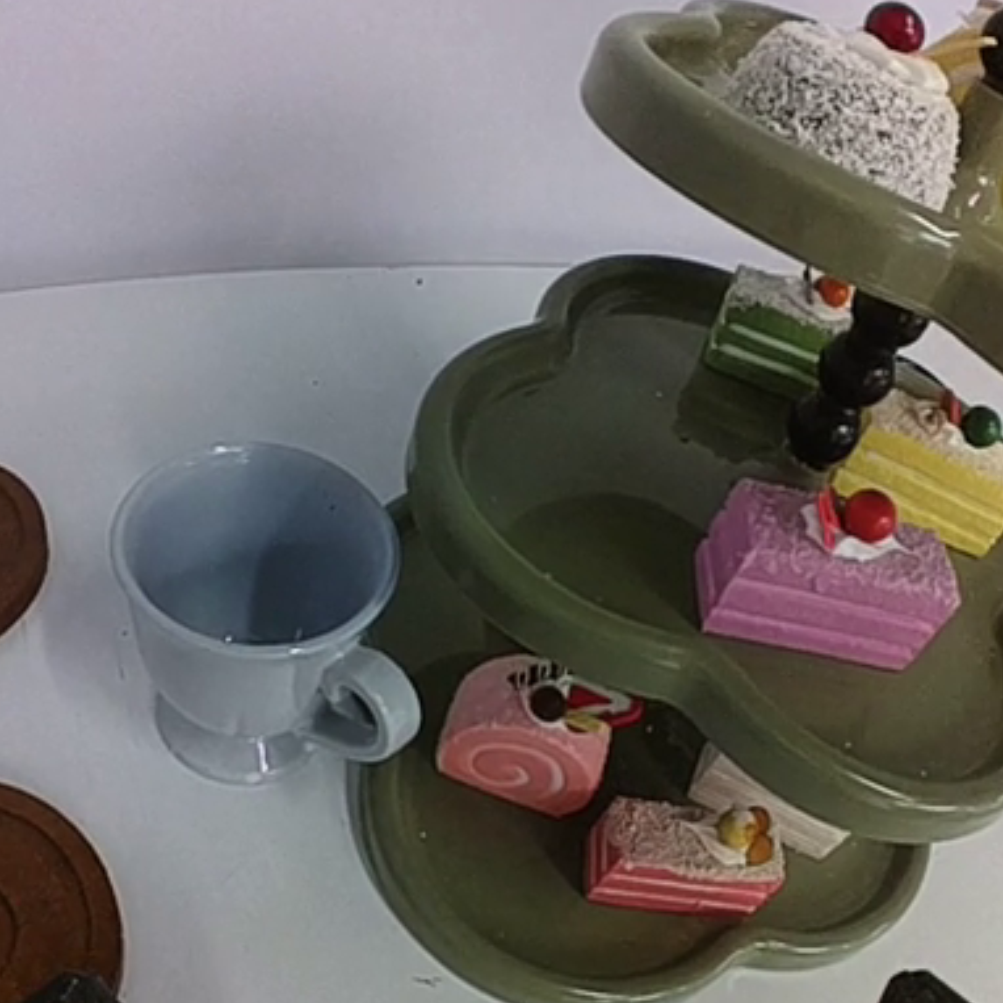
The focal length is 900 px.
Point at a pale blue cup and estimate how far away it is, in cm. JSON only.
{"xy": [250, 605], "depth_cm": 31.3}
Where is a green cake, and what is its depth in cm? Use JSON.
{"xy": [768, 329], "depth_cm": 30.4}
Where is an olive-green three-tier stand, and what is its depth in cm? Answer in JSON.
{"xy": [552, 487], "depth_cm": 25.4}
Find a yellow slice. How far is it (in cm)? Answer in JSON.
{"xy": [933, 466], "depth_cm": 26.9}
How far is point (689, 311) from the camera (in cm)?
33.9
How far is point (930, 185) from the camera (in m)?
0.155
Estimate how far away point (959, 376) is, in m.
0.730
